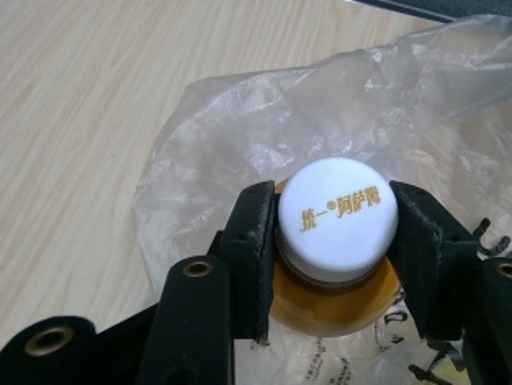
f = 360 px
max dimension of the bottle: 5.1 centimeters
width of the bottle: 2.7 centimeters
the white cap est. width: 3.0 centimeters
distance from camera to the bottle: 9.3 centimeters
